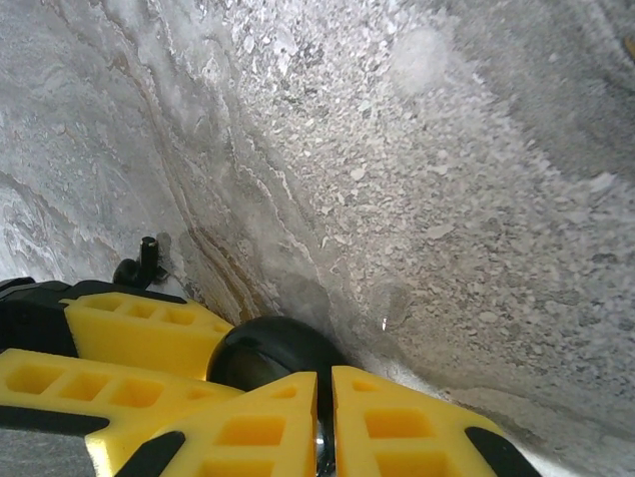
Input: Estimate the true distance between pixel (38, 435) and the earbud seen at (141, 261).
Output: ~8.5 cm
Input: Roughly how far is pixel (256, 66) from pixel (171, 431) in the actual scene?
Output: ~8.6 cm
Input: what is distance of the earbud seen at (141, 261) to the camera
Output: ~15.8 cm
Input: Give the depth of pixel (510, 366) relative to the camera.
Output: ~8.1 cm
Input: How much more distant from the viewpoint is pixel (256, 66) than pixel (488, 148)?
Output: ~2.9 cm
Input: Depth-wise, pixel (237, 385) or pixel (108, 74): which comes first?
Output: pixel (237, 385)
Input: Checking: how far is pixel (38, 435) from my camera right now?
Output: ~8.0 cm
